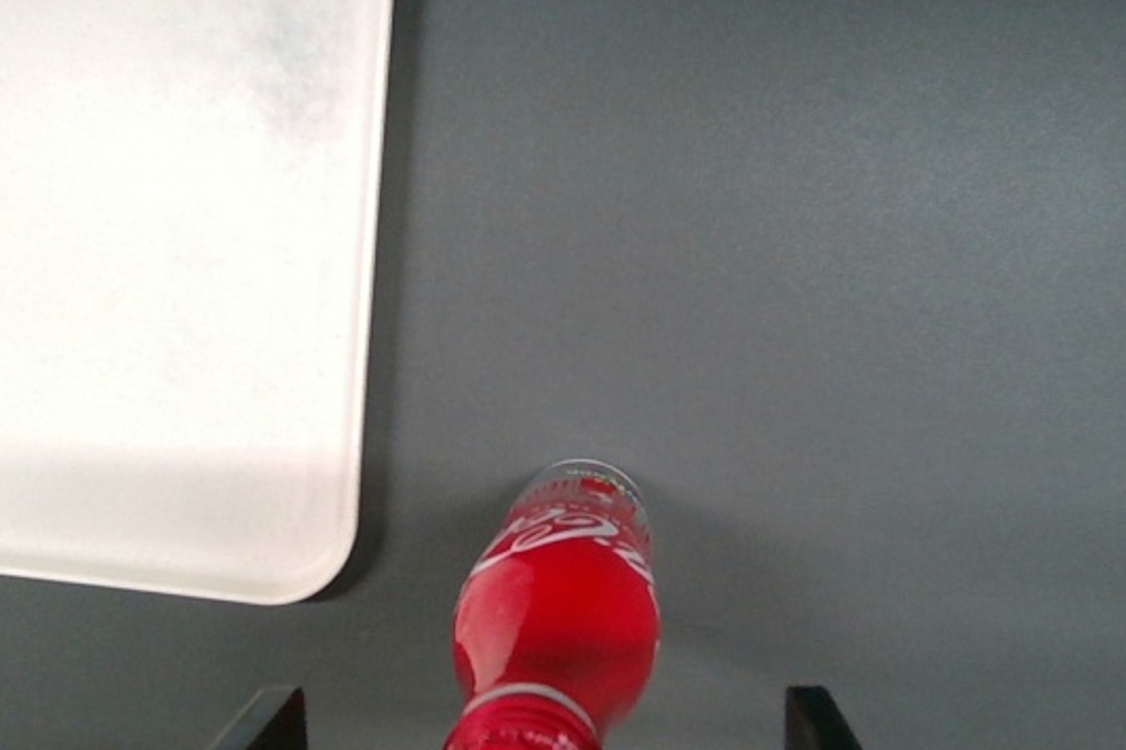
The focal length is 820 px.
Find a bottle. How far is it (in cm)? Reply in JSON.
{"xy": [557, 612], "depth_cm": 17.4}
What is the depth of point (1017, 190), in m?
0.293
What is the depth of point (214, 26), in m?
0.293
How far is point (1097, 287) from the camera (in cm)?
29.6
